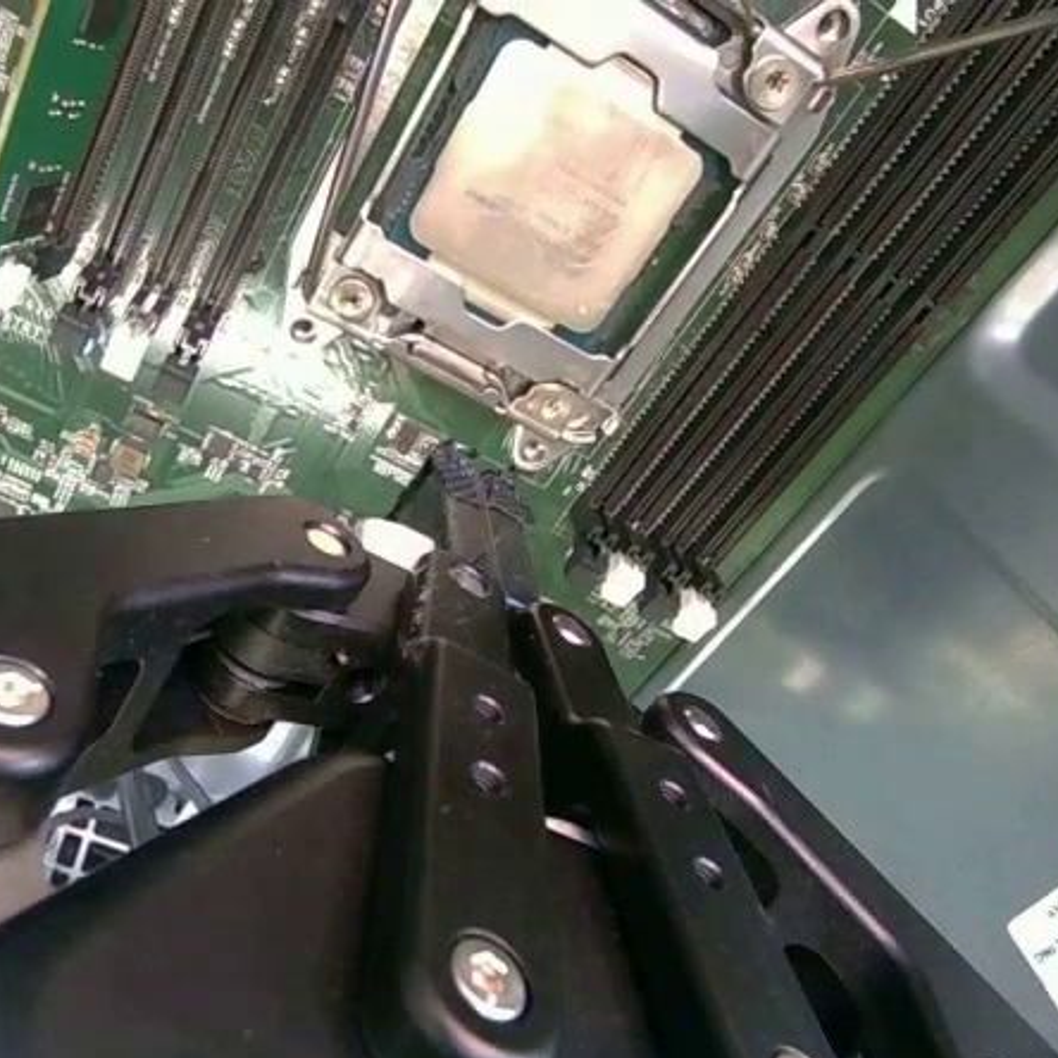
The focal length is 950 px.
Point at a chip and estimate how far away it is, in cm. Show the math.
Pixel: (561, 179)
Edge pixels: (457, 127), (655, 246)
Apparent size = √((655 - 457)² + (246 - 127)²) = 231 px
Real size ≈ 4.3 cm
Depth = focal length · real size / apparent size = 950 · 4.3 / 231 = 17.7 cm
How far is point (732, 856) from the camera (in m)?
0.088
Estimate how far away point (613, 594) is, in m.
0.207
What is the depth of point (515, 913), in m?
0.068
